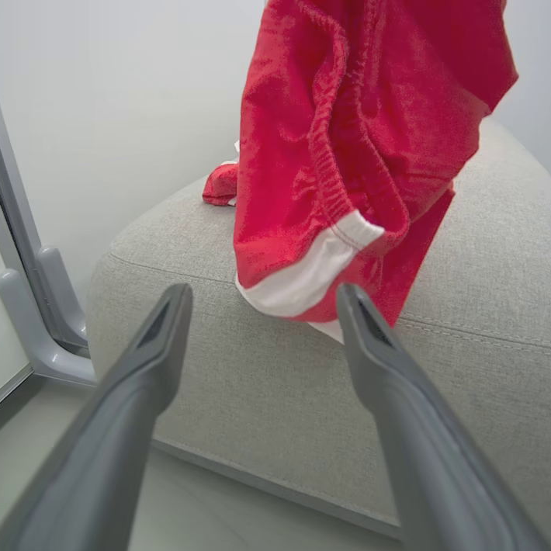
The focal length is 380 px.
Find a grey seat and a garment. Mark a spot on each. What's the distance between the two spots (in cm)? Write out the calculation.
Grey seat: at (530, 328), depth ≈ 26.5 cm
Garment: at (382, 74), depth ≈ 20.8 cm
Offset across the image ≈ 19.3 cm
Depth offset = 26.5 − 20.8 = 5.7 cm
Distance = √(offset across the image² + depth offset²) = √(19.3² + 5.7²) = 20.1 cm
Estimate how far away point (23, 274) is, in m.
0.572
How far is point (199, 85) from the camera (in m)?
0.960
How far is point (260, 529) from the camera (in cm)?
45.8
